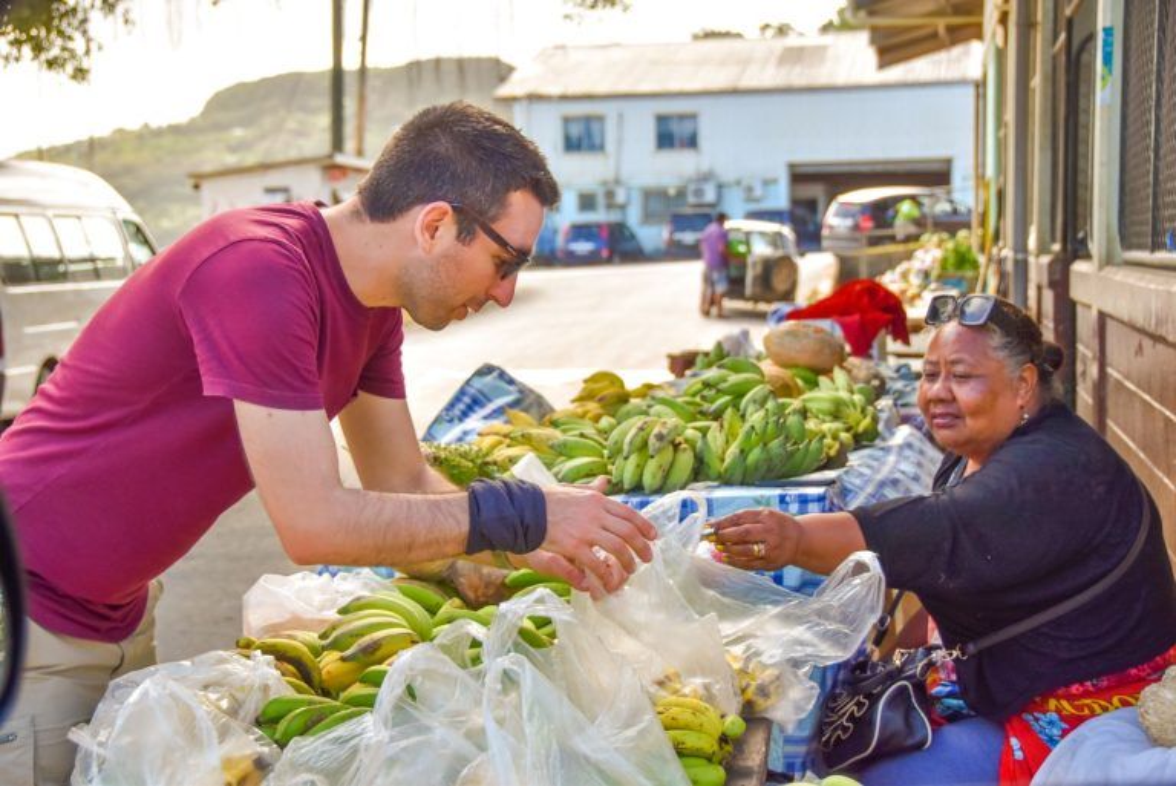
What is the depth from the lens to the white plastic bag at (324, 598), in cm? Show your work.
Edges: (241, 601), (391, 587)
Real size across the view ≈ 38.1 cm
Size in pixels = √((391 - 241)² + (601 - 587)²) = 151 px
Focal length ≈ 1380 px
Depth = focal length × real size / size in pixels = 1380 × 38.1 / 151 = 348.2 cm
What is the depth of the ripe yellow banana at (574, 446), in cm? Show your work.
Edges: (550, 446), (604, 449)
Real size across the view ≈ 22.3 cm
Size in pixels = √((604 - 550)² + (449 - 446)²) = 54 px
Depth = focal length × real size / size in pixels = 1380 × 22.3 / 54 = 569.9 cm
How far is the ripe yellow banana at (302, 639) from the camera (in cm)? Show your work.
Edges: (273, 633), (320, 654)
Real size across the view ≈ 12.0 cm
Size in pixels = √((320 - 273)² + (654 - 633)²) = 51 px
Depth = focal length × real size / size in pixels = 1380 × 12.0 / 51 = 324.7 cm
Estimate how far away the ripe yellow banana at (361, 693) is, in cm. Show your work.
Edges: (338, 695), (377, 695)
Real size across the view ≈ 8.2 cm
Size in pixels = 377 - 338 = 39 px
Depth = focal length × real size / size in pixels = 1380 × 8.2 / 39 = 290.2 cm
